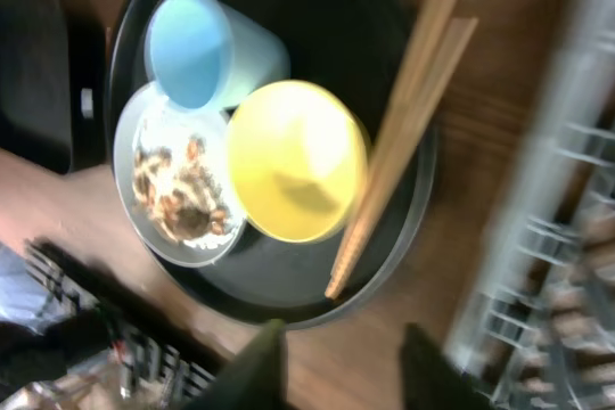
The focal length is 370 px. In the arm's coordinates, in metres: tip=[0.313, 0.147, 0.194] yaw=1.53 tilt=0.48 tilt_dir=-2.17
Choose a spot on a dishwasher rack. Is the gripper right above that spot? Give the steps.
Dishwasher rack: pixel (552, 319)
Spot straight below the gripper: (452, 205)
Offset right in the image ≈ 0.074 m
Offset up in the image ≈ -0.072 m
Image right, in the arm's axes = (cos(yaw), sin(yaw)) = (cos(1.53), sin(1.53)) = (0.041, 0.999)
Image up, in the arm's axes = (-sin(yaw), cos(yaw)) = (-0.999, 0.041)
Move = offset right × image right + offset up × image up = 0.074 × (0.041, 0.999) + (-0.072) × (-0.999, 0.041) = (0.075, 0.071) m
Target = tip + move = (0.313, 0.147) + (0.075, 0.071) = (0.388, 0.218) m
Distance to move = √(0.075² + 0.071²) = 0.103 m
Lined up (within 0.02 m)? 0.103 ≥ 0.02, so no
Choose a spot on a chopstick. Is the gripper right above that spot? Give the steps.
Chopstick: pixel (418, 91)
Spot straight below the gripper: (452, 205)
Offset right in the image ≈ -0.022 m
Offset up in the image ≈ 0.081 m
Image right, in the arm's axes = (cos(yaw), sin(yaw)) = (cos(1.53), sin(1.53)) = (0.041, 0.999)
Image up, in the arm's axes = (-sin(yaw), cos(yaw)) = (-0.999, 0.041)
Move = offset right × image right + offset up × image up = -0.022 × (0.041, 0.999) + 0.081 × (-0.999, 0.041) = (-0.082, -0.019) m
Target = tip + move = (0.313, 0.147) + (-0.082, -0.019) = (0.231, 0.128) m
Distance to move = √((-0.082)² + (-0.019)²) = 0.084 m
Lined up (within 0.02 m)? 0.084 ≥ 0.02, so no
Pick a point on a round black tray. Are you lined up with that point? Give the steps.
Round black tray: pixel (342, 35)
Spot straight below the gripper: (452, 205)
Offset right in the image ≈ -0.089 m
Offset up in the image ≈ 0.128 m
Image right, in the arm's axes = (cos(yaw), sin(yaw)) = (cos(1.53), sin(1.53)) = (0.041, 0.999)
Image up, in the arm's axes = (-sin(yaw), cos(yaw)) = (-0.999, 0.041)
Move = offset right × image right + offset up × image up = -0.089 × (0.041, 0.999) + 0.128 × (-0.999, 0.041) = (-0.132, -0.084) m
Target = tip + move = (0.313, 0.147) + (-0.132, -0.084) = (0.181, 0.063) m
Distance to move = √((-0.132)² + (-0.084)²) = 0.156 m
Lined up (within 0.02 m)? 0.156 ≥ 0.02, so no
